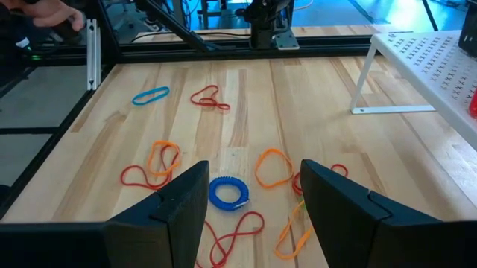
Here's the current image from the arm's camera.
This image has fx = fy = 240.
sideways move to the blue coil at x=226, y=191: 1.0 in to the left
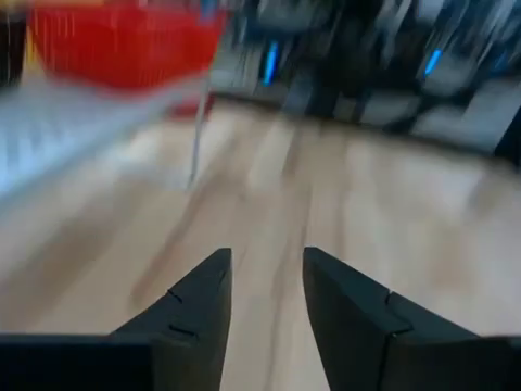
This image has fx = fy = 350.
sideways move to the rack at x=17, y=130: 5.2 in to the left
